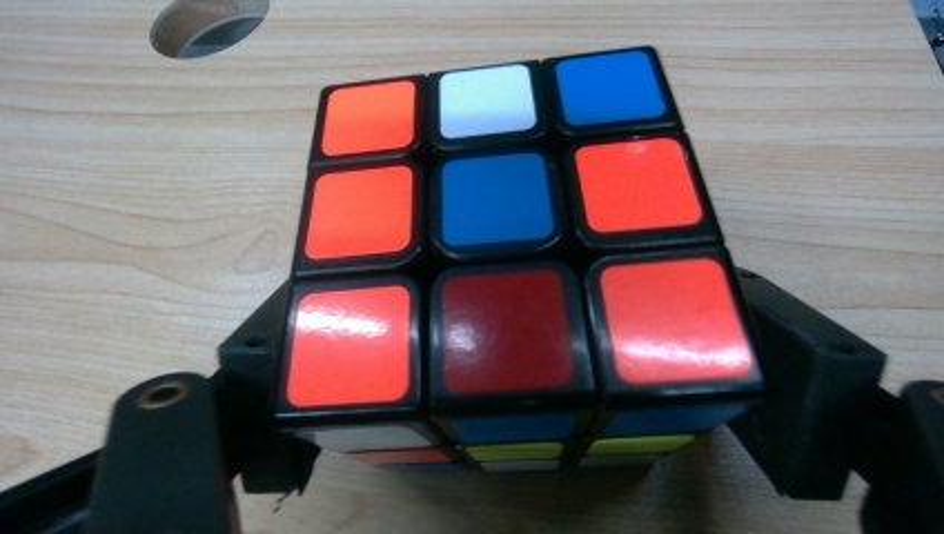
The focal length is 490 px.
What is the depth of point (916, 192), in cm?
12.0
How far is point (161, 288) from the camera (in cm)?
13.4
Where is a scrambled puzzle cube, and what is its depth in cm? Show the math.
Location: (519, 334)
Opposite edges: (291, 298), (722, 244)
Apparent span = √((722 − 291)² + (298 − 244)²) = 434 px
Actual span ≈ 5.0 cm
Distance from the camera = focal length × actual span / apparent span = 490 × 5.0 / 434 = 5.6 cm
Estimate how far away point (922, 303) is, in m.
0.11
